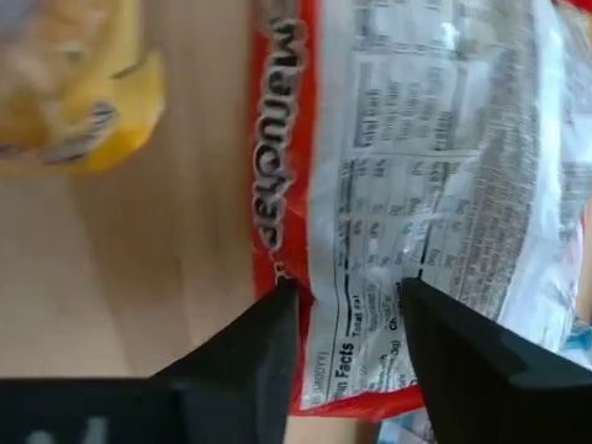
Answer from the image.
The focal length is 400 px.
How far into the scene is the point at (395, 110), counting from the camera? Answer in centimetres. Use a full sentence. Relative to the camera, the point at (395, 110) sits at a depth of 8.5 centimetres.
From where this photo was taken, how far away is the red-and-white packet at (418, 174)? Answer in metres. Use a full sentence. From the lens, the red-and-white packet at (418, 174) is about 0.089 metres away.
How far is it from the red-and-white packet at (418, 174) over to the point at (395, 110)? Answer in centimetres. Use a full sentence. The distance of the red-and-white packet at (418, 174) from the point at (395, 110) is about 1.5 centimetres.
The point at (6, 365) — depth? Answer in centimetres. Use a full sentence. In this image, the depth of the point at (6, 365) is roughly 9.4 centimetres.
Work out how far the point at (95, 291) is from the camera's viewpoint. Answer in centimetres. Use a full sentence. The camera sees the point at (95, 291) at a depth of 9.9 centimetres.
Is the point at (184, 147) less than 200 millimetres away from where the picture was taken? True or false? True
